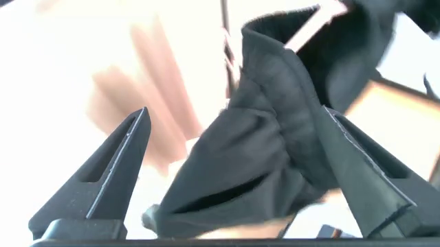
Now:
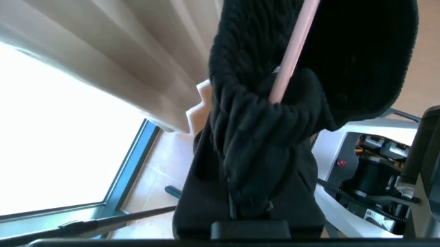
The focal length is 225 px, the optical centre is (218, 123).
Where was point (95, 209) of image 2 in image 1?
out of view
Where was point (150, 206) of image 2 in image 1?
out of view
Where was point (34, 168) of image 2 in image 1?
out of view
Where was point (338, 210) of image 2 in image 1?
out of view
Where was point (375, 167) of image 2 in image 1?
out of view
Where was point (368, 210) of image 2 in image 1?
out of view
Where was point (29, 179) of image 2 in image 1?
out of view
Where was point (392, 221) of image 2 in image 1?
out of view
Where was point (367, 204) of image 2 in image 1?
out of view
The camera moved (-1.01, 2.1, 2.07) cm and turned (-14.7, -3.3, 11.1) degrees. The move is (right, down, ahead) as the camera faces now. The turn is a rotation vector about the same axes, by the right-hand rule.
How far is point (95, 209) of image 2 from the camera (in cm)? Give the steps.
In image 1: out of view, so can't triangulate
Estimated depth ≈ 118.1 cm
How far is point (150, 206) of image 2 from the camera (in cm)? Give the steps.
In image 1: out of view, so can't triangulate
Estimated depth ≈ 127.7 cm
